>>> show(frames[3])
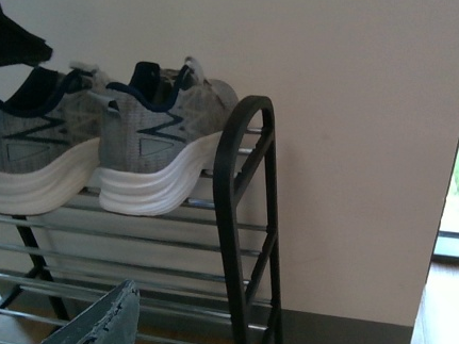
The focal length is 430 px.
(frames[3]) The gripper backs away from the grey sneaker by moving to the right.
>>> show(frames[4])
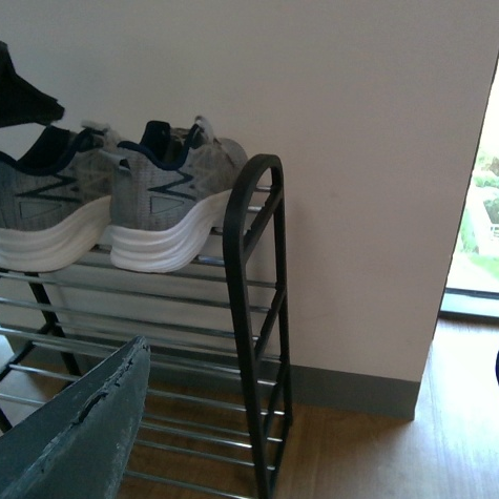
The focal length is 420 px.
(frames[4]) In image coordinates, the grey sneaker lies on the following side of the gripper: left.
